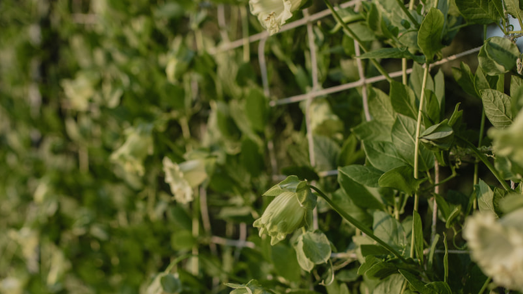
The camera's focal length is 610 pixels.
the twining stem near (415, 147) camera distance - 18.4 inches
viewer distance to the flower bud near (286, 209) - 18.0 inches
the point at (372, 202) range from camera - 20.3 inches
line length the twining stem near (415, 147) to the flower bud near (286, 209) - 4.4 inches
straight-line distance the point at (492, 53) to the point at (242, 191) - 10.8 inches
